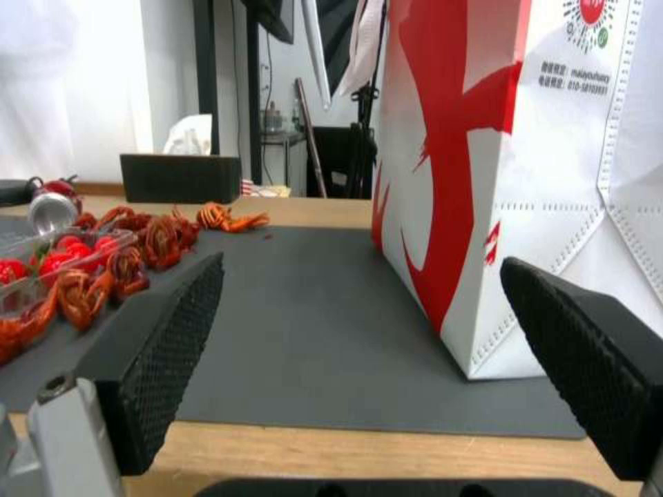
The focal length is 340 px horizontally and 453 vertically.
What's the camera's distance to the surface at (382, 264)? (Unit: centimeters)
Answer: Looks like 43.3 centimeters.
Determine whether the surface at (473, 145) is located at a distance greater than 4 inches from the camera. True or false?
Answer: true
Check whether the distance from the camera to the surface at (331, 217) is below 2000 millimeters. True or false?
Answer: true
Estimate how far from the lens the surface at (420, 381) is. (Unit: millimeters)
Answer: I'd estimate 237 millimeters.
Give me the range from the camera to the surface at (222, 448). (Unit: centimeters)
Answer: Close to 18.8 centimeters.
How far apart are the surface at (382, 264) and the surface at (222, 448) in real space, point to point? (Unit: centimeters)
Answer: ~28.5 centimeters
